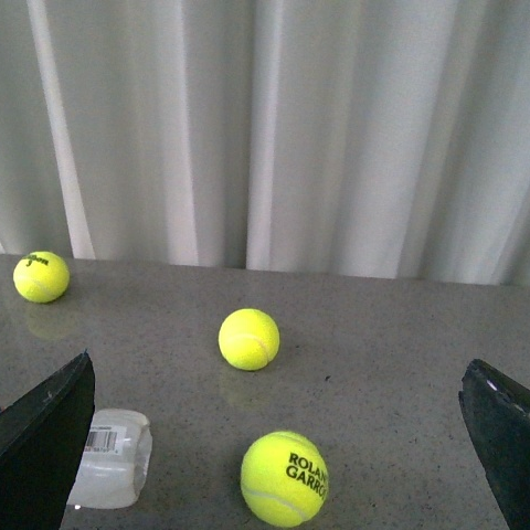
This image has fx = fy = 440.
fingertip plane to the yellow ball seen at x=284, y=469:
12.8 centimeters
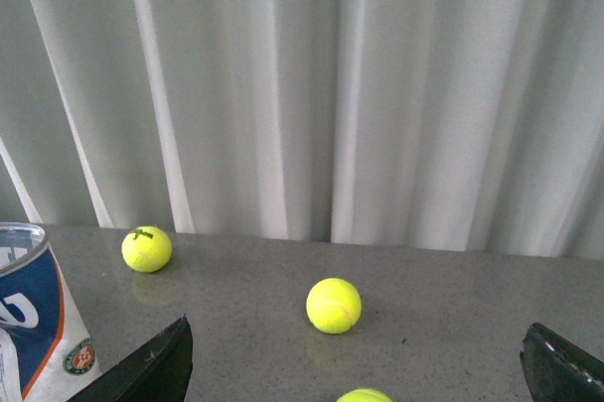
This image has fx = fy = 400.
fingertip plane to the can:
11.8 centimeters
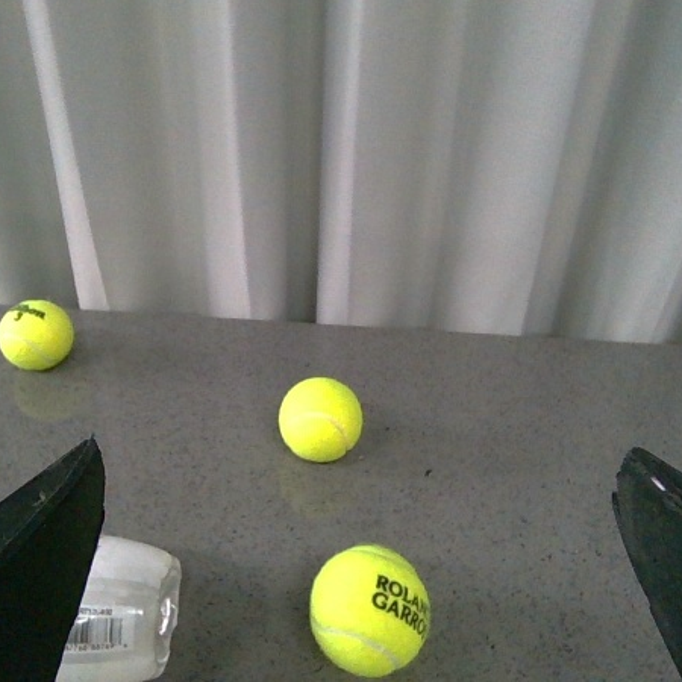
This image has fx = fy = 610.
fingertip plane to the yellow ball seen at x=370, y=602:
12.7 centimeters
